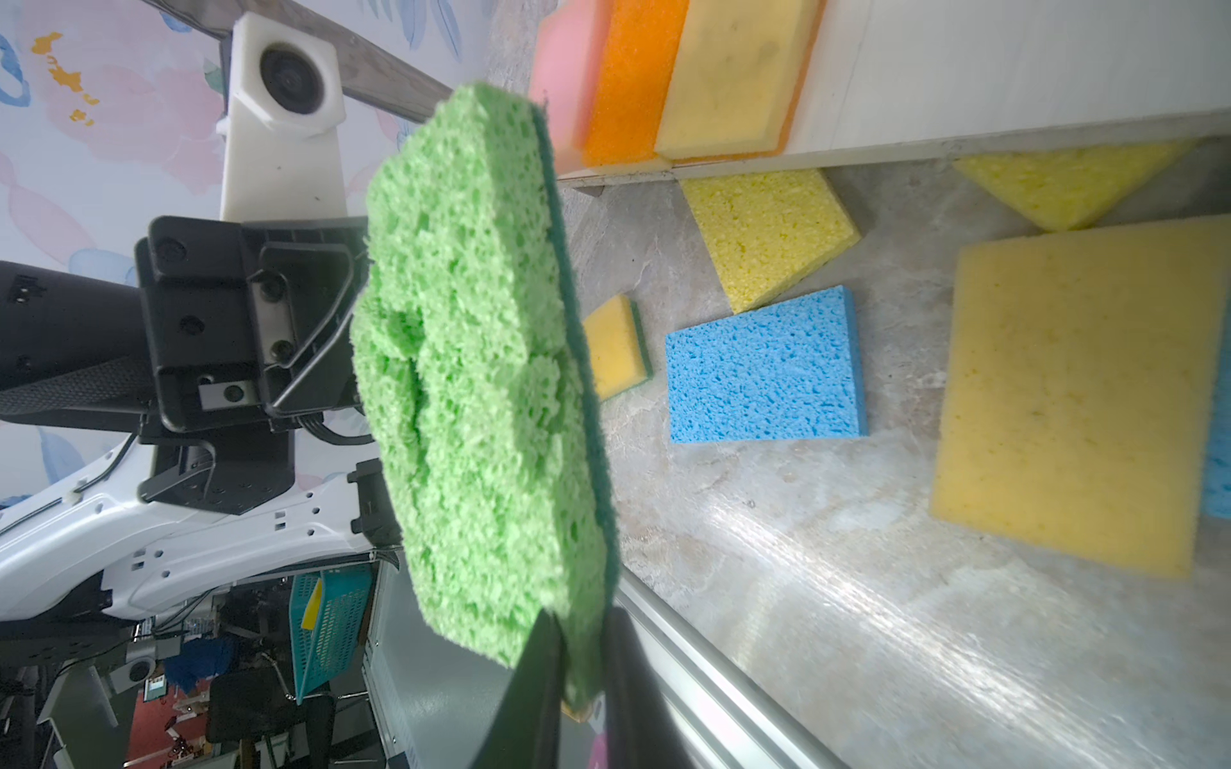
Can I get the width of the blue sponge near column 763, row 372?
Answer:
3 in.
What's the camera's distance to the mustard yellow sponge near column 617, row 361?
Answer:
14 in.
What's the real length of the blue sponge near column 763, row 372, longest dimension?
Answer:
5 in.
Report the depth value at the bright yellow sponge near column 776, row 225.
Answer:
10 in.
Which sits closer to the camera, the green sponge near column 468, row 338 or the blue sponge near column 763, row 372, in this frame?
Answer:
The green sponge.
